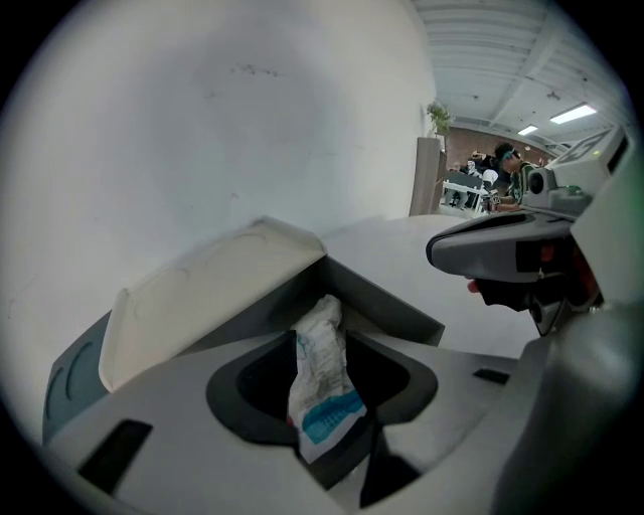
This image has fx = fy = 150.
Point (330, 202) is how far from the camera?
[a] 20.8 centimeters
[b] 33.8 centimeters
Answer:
[b]
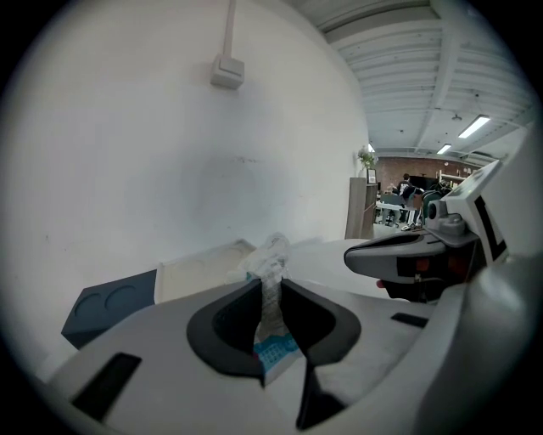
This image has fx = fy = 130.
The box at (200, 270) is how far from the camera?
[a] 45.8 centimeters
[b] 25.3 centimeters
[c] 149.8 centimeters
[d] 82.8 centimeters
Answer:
[b]
